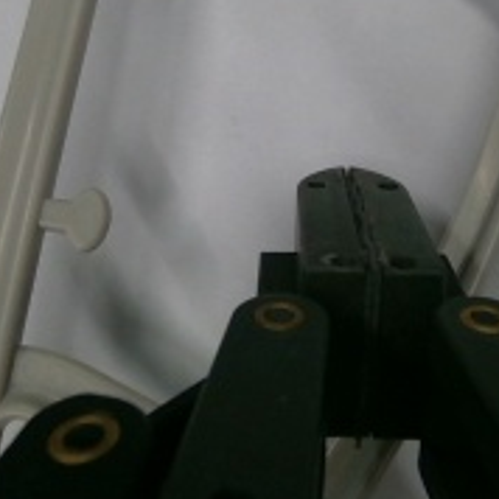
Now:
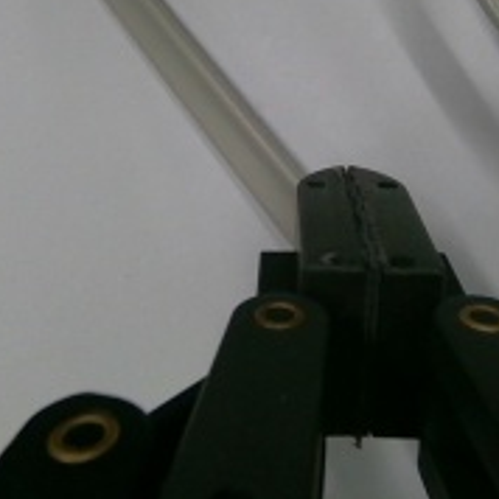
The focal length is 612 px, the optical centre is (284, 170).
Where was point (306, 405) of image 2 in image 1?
on the gripper
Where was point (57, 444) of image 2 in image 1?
on the gripper
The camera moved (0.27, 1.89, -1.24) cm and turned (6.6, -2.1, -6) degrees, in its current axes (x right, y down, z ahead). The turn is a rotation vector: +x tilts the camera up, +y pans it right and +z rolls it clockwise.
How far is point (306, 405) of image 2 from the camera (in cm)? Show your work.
Same point in image 1: it moves with the camera, so can't triangulate
Estimated depth ~ 5.3 cm
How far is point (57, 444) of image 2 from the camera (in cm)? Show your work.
Same point in image 1: it moves with the camera, so can't triangulate
Estimated depth ~ 5.1 cm
